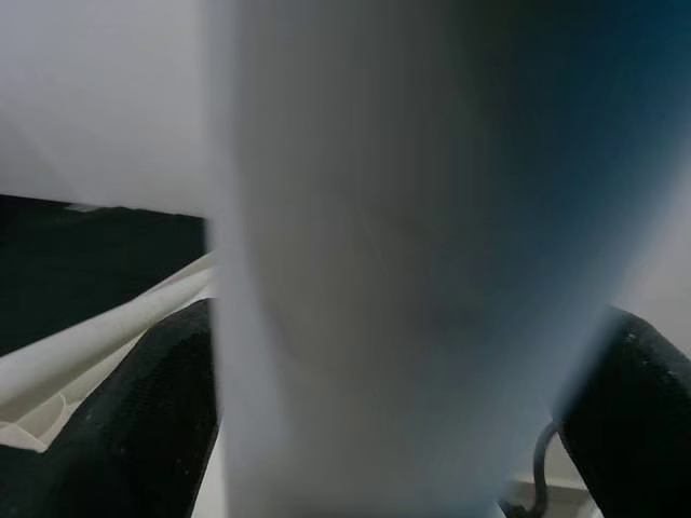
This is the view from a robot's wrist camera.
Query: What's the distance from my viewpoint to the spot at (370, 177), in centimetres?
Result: 6.7 cm
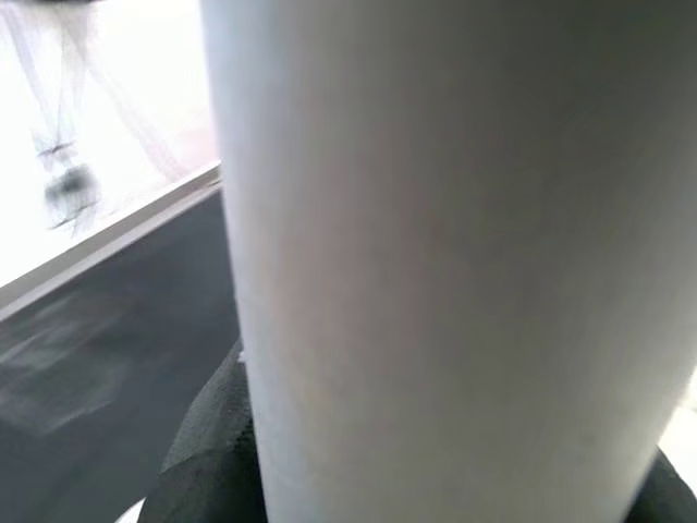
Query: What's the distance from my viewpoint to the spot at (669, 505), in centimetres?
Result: 6.0 cm
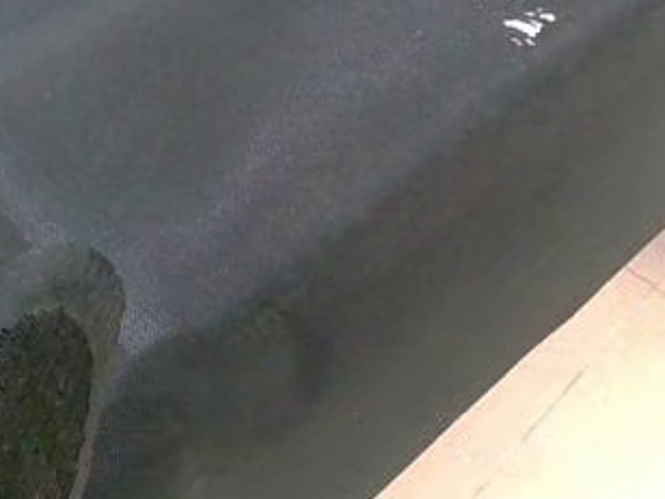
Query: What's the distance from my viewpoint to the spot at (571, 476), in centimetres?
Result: 97.6 cm
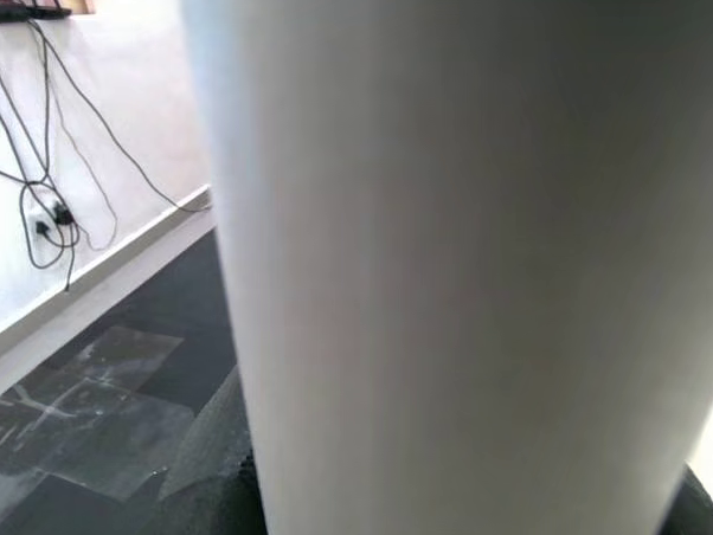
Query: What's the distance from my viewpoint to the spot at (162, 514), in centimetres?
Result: 5.8 cm
